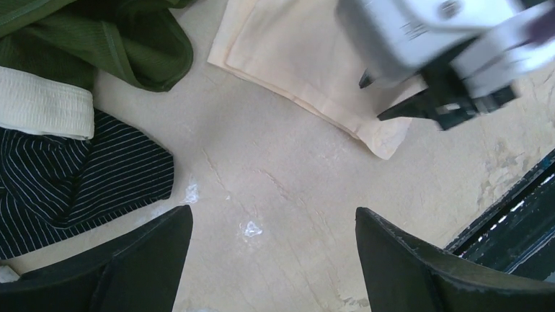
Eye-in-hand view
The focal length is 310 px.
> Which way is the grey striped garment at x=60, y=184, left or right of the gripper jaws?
Left.
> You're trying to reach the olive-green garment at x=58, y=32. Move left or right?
Left.
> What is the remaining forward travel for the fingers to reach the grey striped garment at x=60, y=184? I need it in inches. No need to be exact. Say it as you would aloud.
Three inches.
